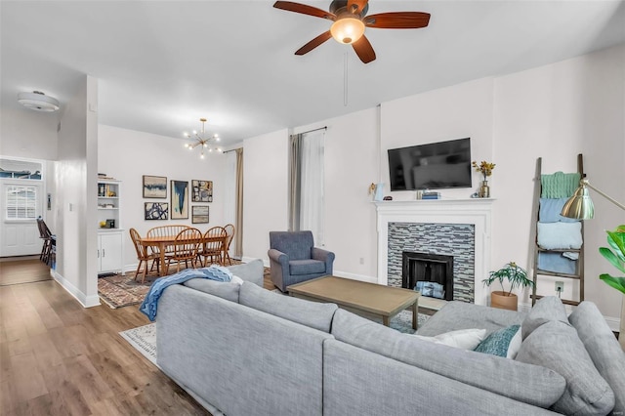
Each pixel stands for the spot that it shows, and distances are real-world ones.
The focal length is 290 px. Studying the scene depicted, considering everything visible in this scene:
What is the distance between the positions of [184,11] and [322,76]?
1.72m

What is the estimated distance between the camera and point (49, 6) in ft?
7.98

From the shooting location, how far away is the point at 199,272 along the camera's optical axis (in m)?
2.17

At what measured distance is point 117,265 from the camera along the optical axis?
537cm

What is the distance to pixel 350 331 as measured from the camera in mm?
1281

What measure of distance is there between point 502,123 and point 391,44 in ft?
6.02

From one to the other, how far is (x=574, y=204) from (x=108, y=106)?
5837mm

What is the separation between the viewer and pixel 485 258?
3.69 metres

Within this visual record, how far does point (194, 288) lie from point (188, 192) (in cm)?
543

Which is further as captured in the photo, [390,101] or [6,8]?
[390,101]

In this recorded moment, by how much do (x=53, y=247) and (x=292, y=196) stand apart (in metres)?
4.72

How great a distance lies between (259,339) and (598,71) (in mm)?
4249

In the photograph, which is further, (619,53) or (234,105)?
(234,105)

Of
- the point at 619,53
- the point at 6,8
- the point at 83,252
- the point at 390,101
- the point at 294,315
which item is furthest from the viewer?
the point at 390,101

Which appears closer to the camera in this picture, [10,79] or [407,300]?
[407,300]

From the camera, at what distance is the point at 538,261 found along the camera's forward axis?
11.1 ft

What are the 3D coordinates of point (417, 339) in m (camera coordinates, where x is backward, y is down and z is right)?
(-1.18, 0.53, 0.42)

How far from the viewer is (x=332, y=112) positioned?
5082mm

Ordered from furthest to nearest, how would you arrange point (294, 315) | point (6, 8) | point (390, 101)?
point (390, 101) → point (6, 8) → point (294, 315)

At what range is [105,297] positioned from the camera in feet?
13.1

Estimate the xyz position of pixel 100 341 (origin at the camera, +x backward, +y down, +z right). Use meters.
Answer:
(-2.73, 1.24, -1.97)

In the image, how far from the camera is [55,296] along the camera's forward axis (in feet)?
13.2

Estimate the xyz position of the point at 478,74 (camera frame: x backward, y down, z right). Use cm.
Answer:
(-361, -164, 204)
